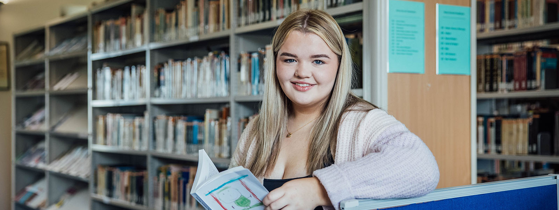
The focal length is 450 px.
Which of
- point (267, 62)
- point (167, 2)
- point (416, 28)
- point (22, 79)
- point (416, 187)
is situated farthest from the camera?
point (22, 79)

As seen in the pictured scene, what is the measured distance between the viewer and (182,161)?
11.0 feet

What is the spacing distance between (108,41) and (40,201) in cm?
190

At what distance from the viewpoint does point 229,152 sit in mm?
2611

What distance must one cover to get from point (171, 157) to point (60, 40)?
7.07 feet

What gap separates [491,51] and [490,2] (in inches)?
14.6

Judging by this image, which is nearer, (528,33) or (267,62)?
(267,62)

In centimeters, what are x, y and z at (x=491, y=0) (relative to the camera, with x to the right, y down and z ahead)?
(137, -68, 295)

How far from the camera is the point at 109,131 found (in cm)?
362

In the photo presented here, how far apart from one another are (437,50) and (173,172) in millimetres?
1918

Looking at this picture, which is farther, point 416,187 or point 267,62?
point 267,62

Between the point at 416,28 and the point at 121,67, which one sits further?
the point at 121,67

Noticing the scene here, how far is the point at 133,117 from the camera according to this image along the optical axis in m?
3.50

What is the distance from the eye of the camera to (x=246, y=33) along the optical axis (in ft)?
8.39

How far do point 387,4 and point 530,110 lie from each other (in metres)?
1.76

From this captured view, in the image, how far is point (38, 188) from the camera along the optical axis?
461 centimetres

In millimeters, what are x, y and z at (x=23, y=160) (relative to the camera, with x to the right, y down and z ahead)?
(-2651, 571, 4715)

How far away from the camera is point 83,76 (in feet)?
13.6

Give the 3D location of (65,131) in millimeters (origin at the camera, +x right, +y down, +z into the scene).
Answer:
(-1895, 237, 4031)

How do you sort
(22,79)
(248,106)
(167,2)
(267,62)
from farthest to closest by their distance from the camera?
(22,79)
(167,2)
(248,106)
(267,62)

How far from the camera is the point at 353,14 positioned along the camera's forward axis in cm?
189

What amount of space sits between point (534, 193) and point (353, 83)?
0.71m

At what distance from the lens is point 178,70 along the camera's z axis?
3.00 metres
